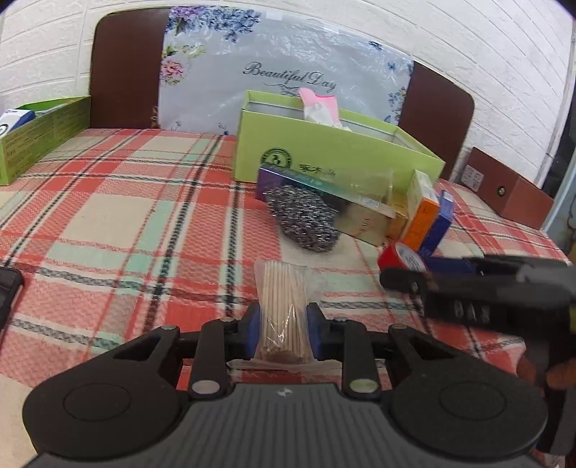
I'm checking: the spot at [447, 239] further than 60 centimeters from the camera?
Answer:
No
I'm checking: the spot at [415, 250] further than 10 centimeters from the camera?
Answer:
Yes
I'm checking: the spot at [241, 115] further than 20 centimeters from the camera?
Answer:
Yes
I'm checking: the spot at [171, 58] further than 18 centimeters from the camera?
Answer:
Yes
